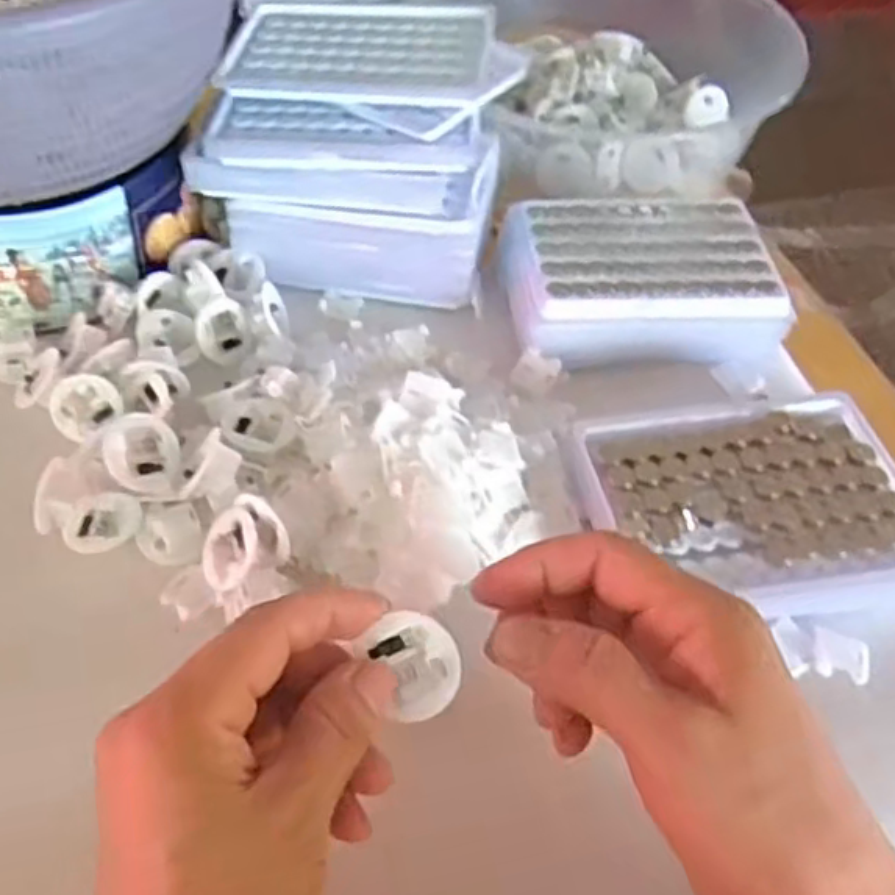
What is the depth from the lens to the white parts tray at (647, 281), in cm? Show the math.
Edge pixels: (501, 283), (780, 274)
Physical span across the line of sight: about 14.5 cm
Apparent span = sqrt((780 - 501)^2 + (283 - 274)^2) = 279 px
Focal length: about 930 px
Depth = focal length * physical span / apparent span = 930 * 14.5 / 279 = 48.3 cm
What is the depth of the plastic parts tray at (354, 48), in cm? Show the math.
Edge pixels: (224, 53), (489, 56)
Physical span across the line of sight: about 13.4 cm
Apparent span = sqrt((489 - 224)^2 + (56 - 53)^2) = 265 px
Depth = focal length * physical span / apparent span = 930 * 13.4 / 265 = 47.0 cm
